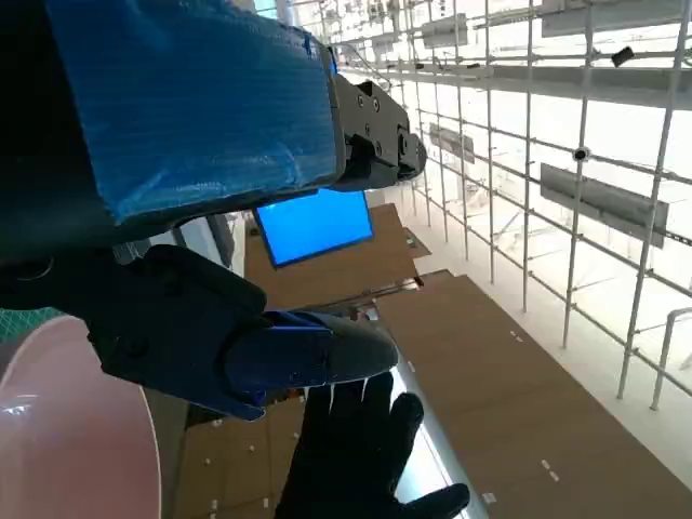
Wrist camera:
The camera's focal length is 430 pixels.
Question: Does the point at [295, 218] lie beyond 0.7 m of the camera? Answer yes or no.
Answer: Yes.

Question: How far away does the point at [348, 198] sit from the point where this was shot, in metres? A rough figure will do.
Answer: About 1.3 m.

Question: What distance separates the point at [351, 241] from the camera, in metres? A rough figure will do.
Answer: About 1.3 m.

